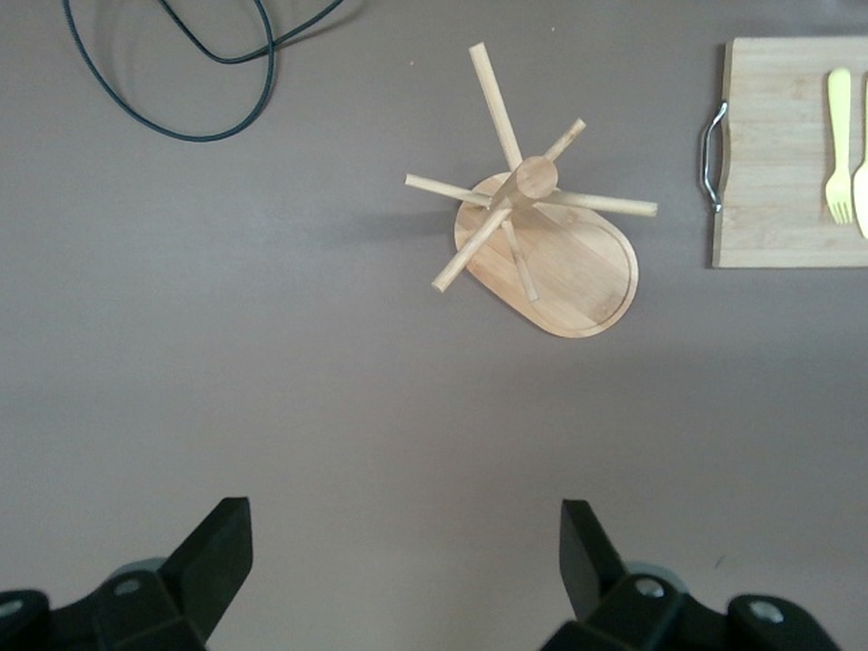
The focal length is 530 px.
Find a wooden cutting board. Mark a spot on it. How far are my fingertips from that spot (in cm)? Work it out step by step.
Where the fingertips would meet: pixel (405, 530), depth ≈ 16.4 cm
Wooden cutting board: pixel (773, 204), depth ≈ 56.6 cm
Forward = object depth - fingertip depth = 56.6 - 16.4 = 40.2 cm
Right of the fingertips ≈ 37.4 cm
Down from the fingertips ≈ -20.0 cm
Total distance = sqrt(forward^2 + right^2 + down^2) = sqrt(40.2^2 + 37.4^2 + (-20.0)^2) = 58.4 cm
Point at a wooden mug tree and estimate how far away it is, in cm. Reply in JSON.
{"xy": [543, 231], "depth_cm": 57.8}
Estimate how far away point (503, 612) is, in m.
0.646
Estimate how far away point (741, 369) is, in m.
0.605
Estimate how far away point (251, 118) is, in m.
0.570
